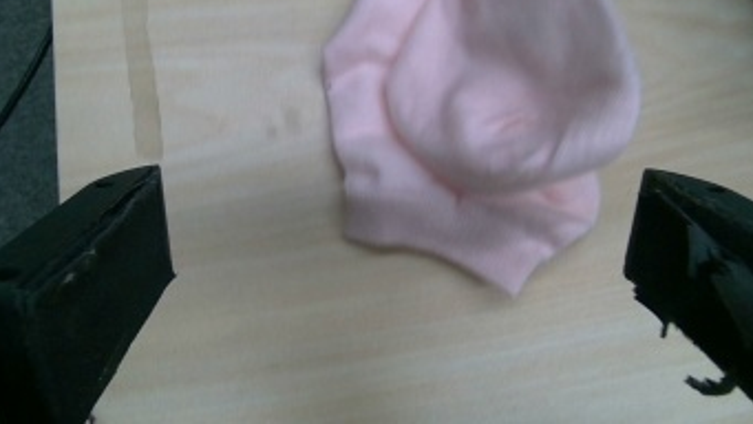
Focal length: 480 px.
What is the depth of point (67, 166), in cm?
16.9
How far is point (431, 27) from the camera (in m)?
0.19
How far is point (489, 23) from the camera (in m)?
0.19
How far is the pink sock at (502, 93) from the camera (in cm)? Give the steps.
Physical size: about 12.2 cm
Edge pixels: (327, 93), (637, 93)
Size in the image = 637 - 327 = 310 px
Distance = focal length * physical size / size in the image = 480 * 12.2 / 310 = 18.9 cm
